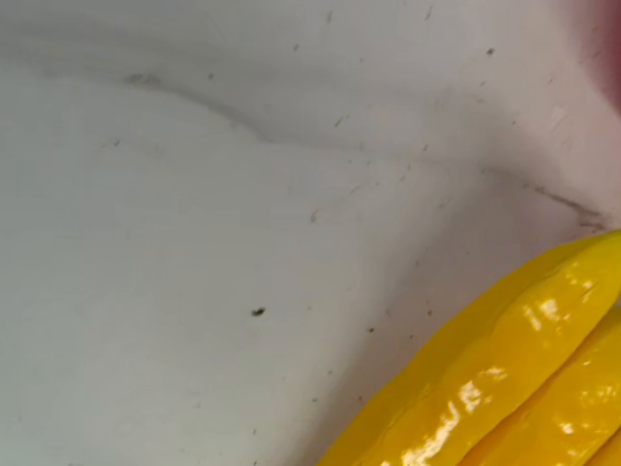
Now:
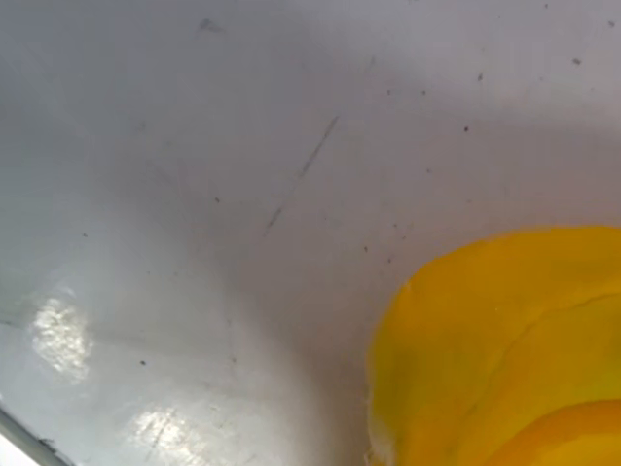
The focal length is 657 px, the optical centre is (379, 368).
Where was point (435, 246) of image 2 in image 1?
out of view
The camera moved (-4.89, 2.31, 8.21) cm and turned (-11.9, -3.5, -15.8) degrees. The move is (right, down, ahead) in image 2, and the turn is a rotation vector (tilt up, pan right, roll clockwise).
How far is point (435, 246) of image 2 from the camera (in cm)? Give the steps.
Match in image 1: out of view, so can't triangulate
Depth ≈ 15.4 cm
